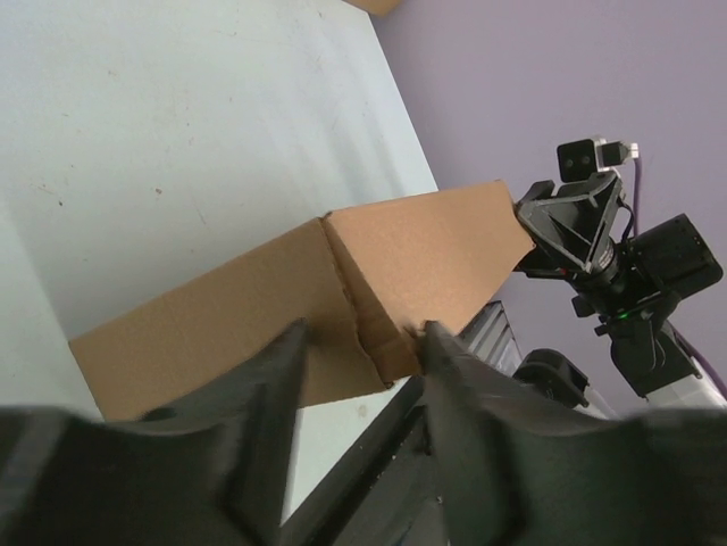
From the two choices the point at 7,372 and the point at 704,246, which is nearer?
the point at 7,372

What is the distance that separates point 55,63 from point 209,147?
0.11 meters

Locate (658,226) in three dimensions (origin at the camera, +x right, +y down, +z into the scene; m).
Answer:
(0.273, -0.047, 0.412)

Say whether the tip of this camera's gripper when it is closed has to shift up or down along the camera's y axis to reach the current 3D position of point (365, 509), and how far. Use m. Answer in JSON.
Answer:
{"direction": "down", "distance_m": 0.182}

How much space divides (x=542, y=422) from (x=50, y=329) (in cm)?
25.3

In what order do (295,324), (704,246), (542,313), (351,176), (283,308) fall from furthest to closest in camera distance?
1. (542,313)
2. (351,176)
3. (704,246)
4. (283,308)
5. (295,324)

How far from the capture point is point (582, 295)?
0.44 m

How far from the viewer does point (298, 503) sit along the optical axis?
0.33 metres

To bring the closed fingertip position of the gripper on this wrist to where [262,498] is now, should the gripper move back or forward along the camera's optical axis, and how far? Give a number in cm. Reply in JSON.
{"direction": "back", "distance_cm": 5.8}

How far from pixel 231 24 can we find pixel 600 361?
0.77 metres

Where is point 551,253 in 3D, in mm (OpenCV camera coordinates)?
(153, -19, 367)

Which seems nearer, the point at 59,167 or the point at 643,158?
the point at 59,167

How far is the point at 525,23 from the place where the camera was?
0.70 m

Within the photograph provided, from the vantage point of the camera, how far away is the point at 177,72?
13.91 inches

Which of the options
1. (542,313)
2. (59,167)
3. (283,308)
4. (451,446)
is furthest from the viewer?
(542,313)

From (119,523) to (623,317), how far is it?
1.536ft

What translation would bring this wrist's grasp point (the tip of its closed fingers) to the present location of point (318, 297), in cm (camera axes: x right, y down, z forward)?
(-1.5, -1.1, 0.4)

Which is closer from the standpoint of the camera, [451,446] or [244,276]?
[451,446]

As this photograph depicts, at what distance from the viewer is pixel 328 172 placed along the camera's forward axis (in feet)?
1.61

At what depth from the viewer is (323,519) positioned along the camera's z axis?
0.35 m

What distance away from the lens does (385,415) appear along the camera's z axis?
453mm

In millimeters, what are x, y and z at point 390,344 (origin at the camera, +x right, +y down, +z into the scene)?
(8, 22, 148)

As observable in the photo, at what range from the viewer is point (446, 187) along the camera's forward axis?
82.3cm

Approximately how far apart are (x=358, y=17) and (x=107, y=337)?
65.5 cm

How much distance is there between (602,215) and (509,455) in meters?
0.38

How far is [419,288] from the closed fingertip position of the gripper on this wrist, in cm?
3.5

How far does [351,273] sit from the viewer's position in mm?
149
